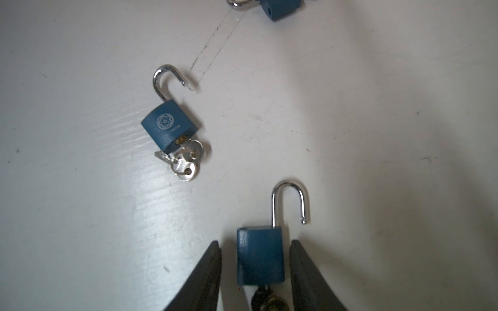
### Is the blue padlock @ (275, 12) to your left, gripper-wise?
nope

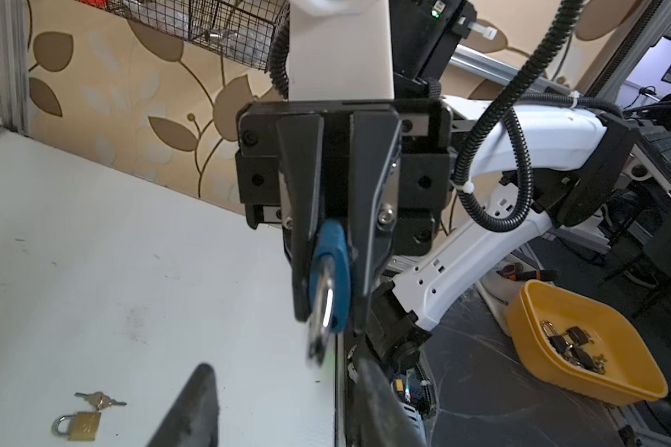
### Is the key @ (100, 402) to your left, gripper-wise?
yep

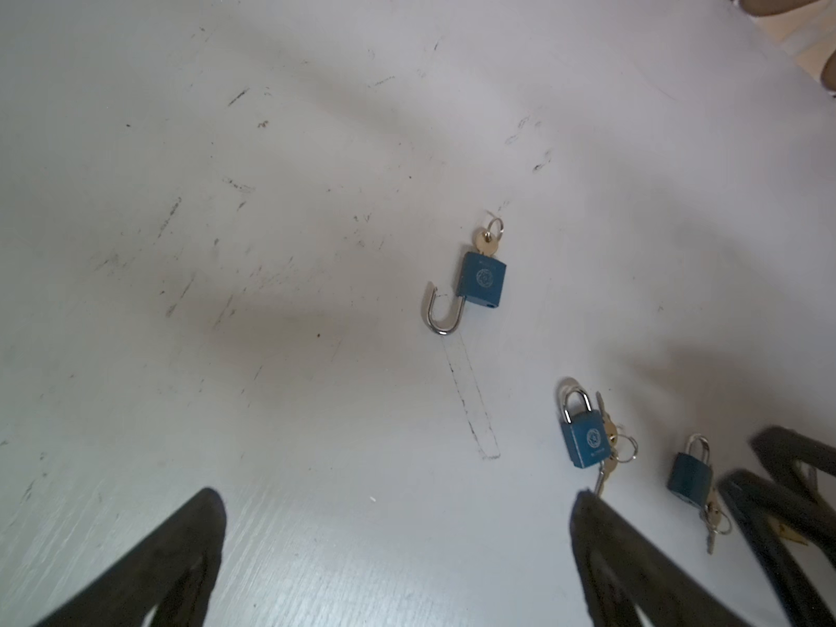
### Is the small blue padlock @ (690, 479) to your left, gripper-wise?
nope

